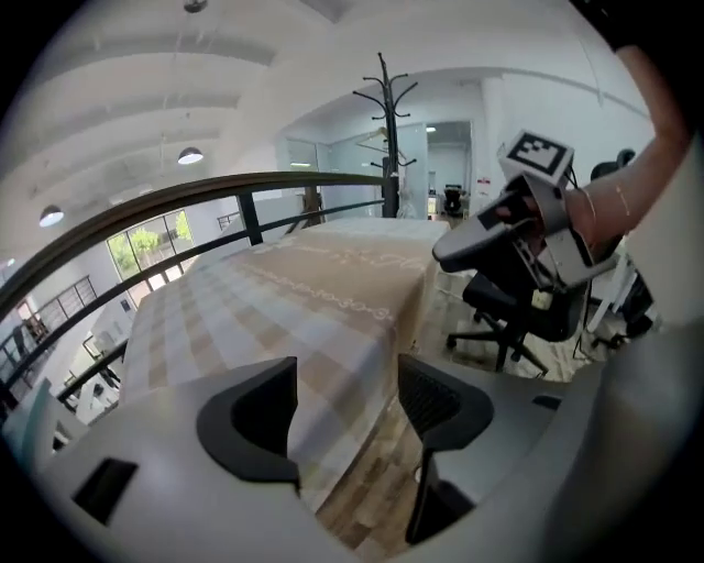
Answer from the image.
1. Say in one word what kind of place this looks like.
Office
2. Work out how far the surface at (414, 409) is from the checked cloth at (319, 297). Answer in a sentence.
I'd say 7.3 in.
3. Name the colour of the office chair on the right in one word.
Black
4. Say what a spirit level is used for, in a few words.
Checking that a surface is level
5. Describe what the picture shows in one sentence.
A fisheye view from a gripper shows a long table covered with a checked cloth beside a dark railing, with a person's arm holding another gripper device on the right and an office chair behind it.
